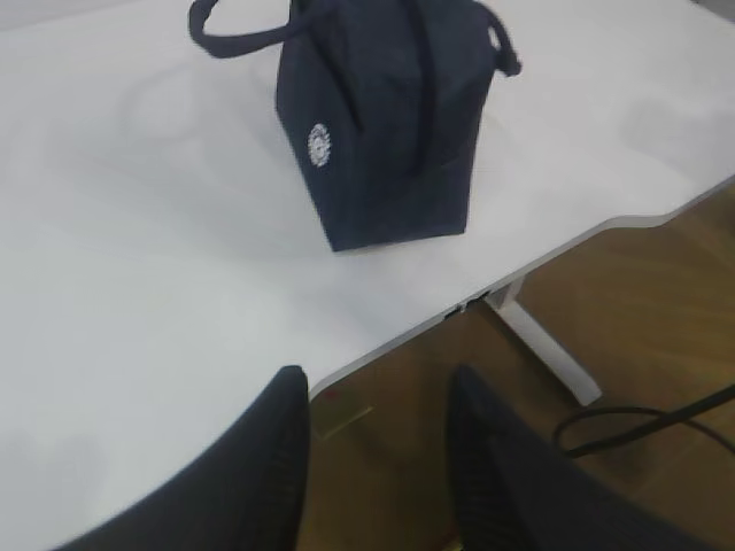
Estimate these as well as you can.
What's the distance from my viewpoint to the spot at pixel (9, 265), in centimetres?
Somewhere near 40.2 centimetres.
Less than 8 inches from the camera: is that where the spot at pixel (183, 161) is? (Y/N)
N
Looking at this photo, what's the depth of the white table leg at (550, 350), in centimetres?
That's 130.8 centimetres.
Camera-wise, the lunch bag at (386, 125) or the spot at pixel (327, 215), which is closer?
The lunch bag at (386, 125) is closest.
